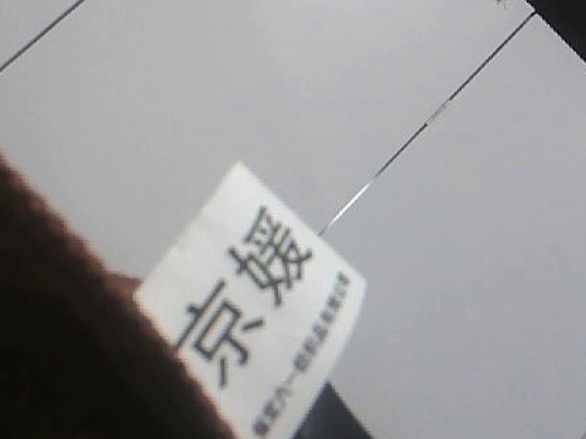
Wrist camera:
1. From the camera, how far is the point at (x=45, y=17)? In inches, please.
12.7 inches
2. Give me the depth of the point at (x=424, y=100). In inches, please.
13.4 inches
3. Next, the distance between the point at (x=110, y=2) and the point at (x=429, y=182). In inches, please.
6.8 inches
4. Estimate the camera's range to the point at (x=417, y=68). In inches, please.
13.5 inches
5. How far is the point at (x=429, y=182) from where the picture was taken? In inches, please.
13.2 inches
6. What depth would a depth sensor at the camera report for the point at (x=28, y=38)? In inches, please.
12.6 inches
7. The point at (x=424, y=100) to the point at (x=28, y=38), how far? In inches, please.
7.4 inches
